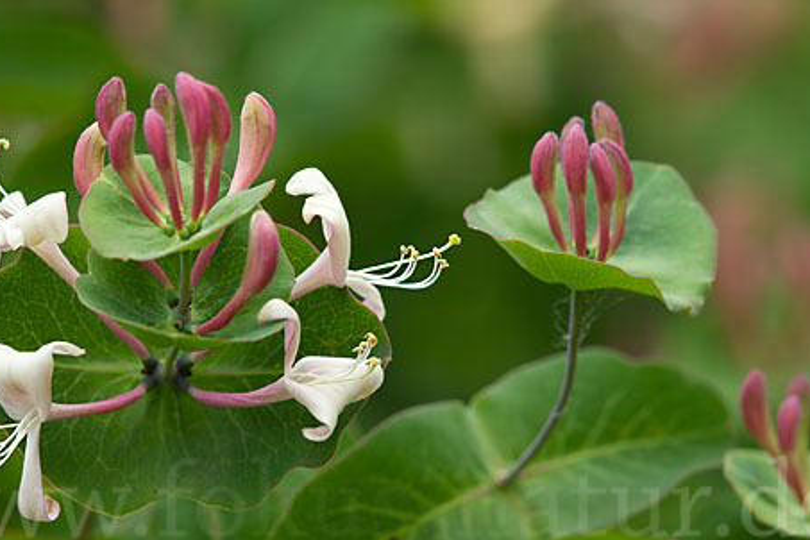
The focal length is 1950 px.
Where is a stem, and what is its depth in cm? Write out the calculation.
Location: (560, 396)
Edges: (506, 485), (578, 292)
Apparent size = √((578 - 506)² + (485 - 292)²) = 206 px
Real size ≈ 4.6 cm
Depth = focal length · real size / apparent size = 1950 · 4.6 / 206 = 43.5 cm
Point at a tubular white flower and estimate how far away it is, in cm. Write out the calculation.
Location: (22, 408)
Edges: (13, 349), (25, 517)
Apparent size = √((25 - 13)² + (517 - 349)²) = 168 px
Real size ≈ 3.4 cm
Depth = focal length · real size / apparent size = 1950 · 3.4 / 168 = 39.5 cm
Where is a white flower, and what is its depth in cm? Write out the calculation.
Location: (308, 378)
Edges: (192, 388), (383, 376)
Apparent size = √((383 - 192)² + (388 - 376)²) = 191 px
Real size ≈ 4.0 cm
Depth = focal length · real size / apparent size = 1950 · 4.0 / 191 = 40.8 cm
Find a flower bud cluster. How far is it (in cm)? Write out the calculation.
Location: (576, 181)
Edges: (589, 256), (594, 104)
Apparent size = √((594 - 589)² + (256 - 104)²) = 152 px
Real size ≈ 3.3 cm
Depth = focal length · real size / apparent size = 1950 · 3.3 / 152 = 42.3 cm
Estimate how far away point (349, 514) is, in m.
0.461
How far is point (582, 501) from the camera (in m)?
0.472
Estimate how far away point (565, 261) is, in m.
0.415
